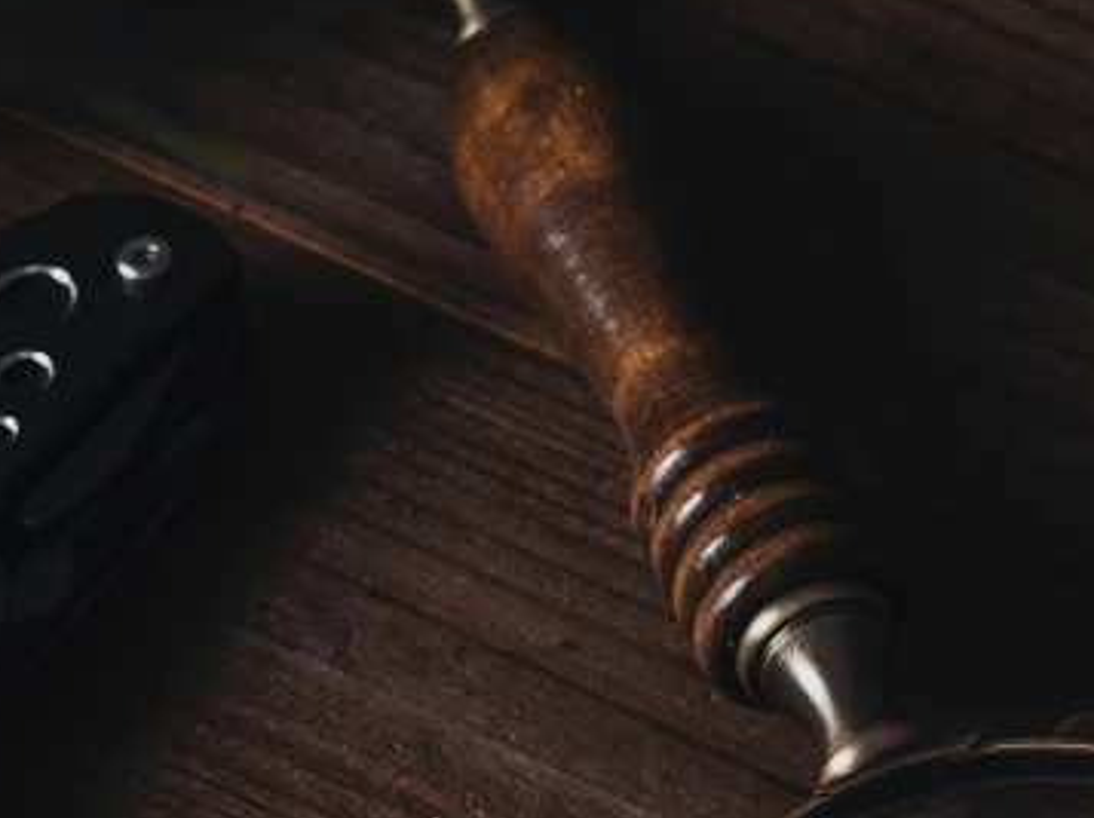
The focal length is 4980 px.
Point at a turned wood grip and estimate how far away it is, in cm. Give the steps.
Location: (648, 347)
Edge pixels: (476, 35), (782, 598)
Span in the image = sqrt((782 - 476)^2 + (598 - 35)^2) = 641 px
Real span ≈ 8.1 cm
Distance from the camera = focal length * real span / span in the image = 4980 * 8.1 / 641 = 62.9 cm
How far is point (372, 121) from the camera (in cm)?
69.3
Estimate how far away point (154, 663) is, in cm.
64.6
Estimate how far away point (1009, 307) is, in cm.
66.8
